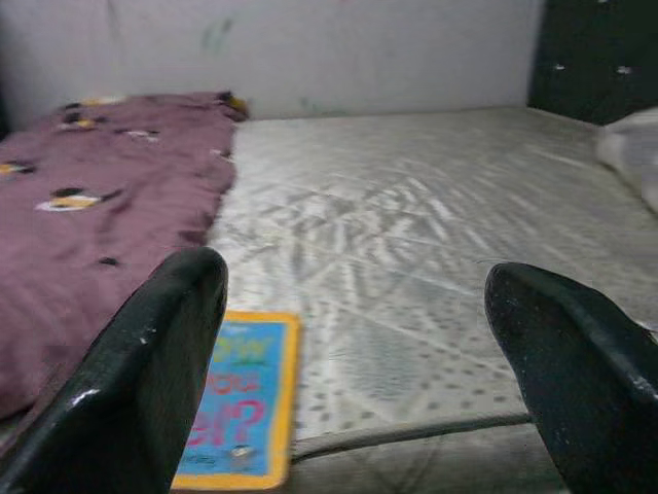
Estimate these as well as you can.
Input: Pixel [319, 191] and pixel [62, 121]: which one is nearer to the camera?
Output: Pixel [319, 191]
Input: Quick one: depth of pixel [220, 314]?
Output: Approx. 9.9 cm
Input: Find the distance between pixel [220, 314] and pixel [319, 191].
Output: Approx. 68.8 cm
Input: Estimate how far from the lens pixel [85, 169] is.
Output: Approx. 87.0 cm
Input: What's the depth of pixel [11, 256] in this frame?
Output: Approx. 52.2 cm
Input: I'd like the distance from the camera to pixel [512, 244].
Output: Approx. 57.4 cm
